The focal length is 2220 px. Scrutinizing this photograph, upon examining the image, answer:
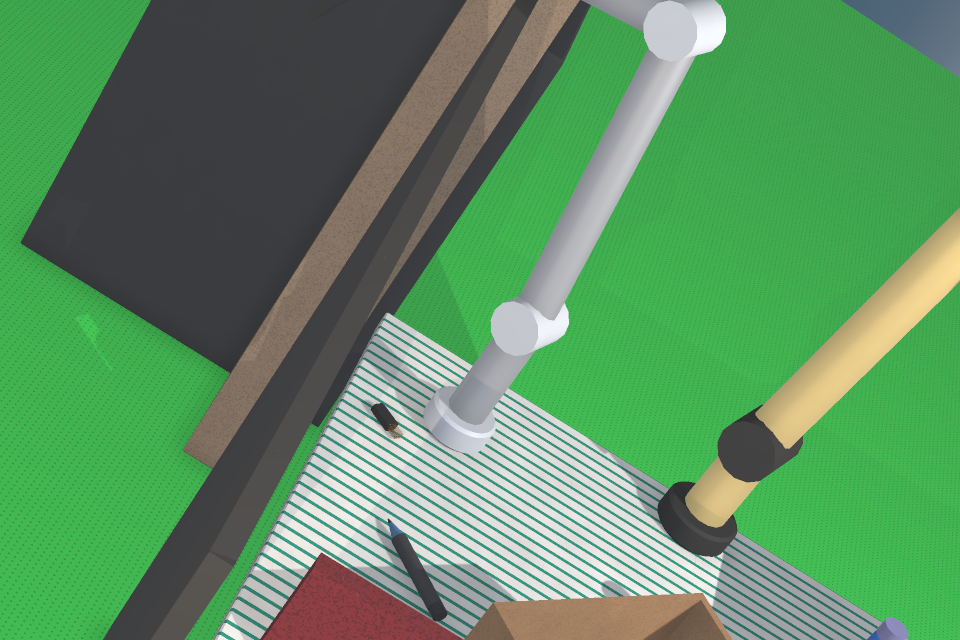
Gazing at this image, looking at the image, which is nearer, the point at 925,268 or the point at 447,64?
the point at 925,268

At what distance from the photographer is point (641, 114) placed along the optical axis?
2409 millimetres

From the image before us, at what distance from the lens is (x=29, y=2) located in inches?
167.01

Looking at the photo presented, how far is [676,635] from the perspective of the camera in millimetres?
2388

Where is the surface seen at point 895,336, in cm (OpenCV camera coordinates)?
(47.8, 1.9, 255.2)

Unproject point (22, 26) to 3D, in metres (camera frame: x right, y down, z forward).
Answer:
(-0.859, -0.551, 4.167)

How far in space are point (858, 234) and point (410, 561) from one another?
10.519 feet

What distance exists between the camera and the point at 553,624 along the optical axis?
7.381 ft

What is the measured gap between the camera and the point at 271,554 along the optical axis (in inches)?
91.66

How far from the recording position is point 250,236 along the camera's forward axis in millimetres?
3572

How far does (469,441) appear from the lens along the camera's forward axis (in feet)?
8.609

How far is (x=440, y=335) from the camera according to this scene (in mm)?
4128

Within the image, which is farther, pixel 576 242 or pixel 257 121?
pixel 257 121

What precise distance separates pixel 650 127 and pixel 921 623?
2.107m

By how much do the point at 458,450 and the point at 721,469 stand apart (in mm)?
328

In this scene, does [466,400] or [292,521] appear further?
[466,400]

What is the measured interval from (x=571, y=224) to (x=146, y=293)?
1.352 m

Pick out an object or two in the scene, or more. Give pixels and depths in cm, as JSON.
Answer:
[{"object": "marker", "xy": [417, 573], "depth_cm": 240.5}]
